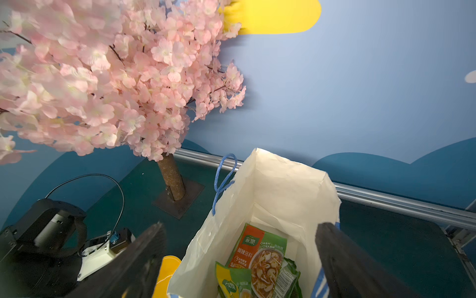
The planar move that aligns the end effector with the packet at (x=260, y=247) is 0.059 metres right and 0.343 metres down.
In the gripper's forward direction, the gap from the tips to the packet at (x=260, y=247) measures 0.219 metres.
